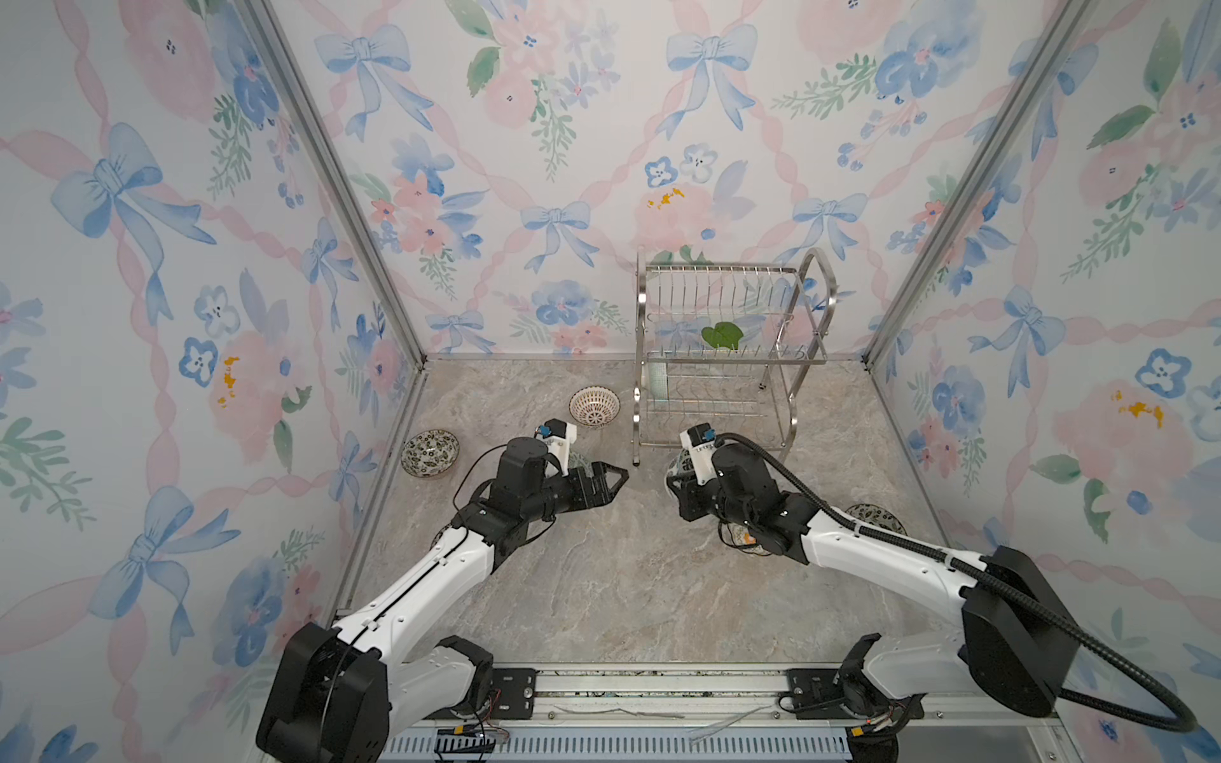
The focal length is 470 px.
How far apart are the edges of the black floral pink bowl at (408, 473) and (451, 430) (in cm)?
12.2
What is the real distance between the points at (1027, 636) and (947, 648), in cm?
11.0
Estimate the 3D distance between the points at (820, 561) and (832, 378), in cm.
72.3
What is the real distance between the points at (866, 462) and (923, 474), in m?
0.158
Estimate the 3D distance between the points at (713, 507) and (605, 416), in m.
0.433
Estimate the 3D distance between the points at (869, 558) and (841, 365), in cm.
80.6
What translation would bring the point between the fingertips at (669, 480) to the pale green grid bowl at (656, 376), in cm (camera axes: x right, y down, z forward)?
-0.9, -19.8, 18.4
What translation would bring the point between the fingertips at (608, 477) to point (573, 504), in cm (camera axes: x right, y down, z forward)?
-5.1, 2.9, -8.7
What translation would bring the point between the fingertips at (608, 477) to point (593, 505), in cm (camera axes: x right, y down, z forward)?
-2.1, 2.7, -9.9
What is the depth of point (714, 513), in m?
0.727
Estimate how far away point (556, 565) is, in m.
0.892
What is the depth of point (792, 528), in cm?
59.2
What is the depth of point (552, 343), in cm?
123.3
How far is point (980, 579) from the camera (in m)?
0.452
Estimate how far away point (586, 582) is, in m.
0.870
